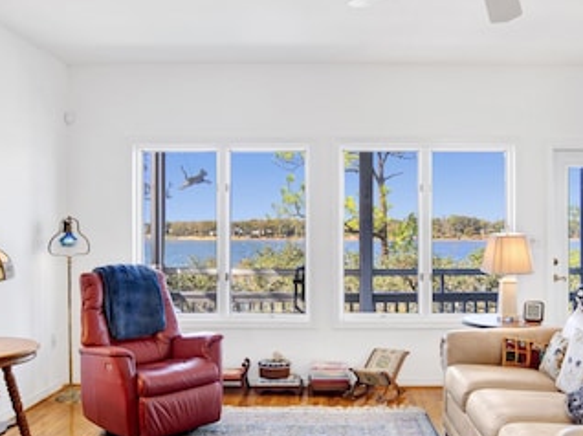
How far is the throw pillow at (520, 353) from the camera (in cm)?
398.8
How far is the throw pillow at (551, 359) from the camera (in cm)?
374.7
